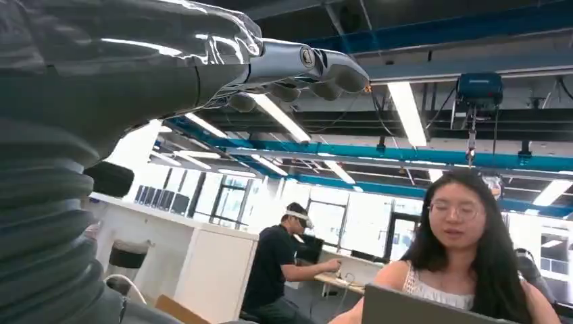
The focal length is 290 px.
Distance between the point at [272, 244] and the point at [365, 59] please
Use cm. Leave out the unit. 192.4
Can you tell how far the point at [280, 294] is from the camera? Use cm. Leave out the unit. 203.3
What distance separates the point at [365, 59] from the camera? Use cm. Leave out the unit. 277.9
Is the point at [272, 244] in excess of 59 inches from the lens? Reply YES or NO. YES.
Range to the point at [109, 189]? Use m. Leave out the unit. 1.007
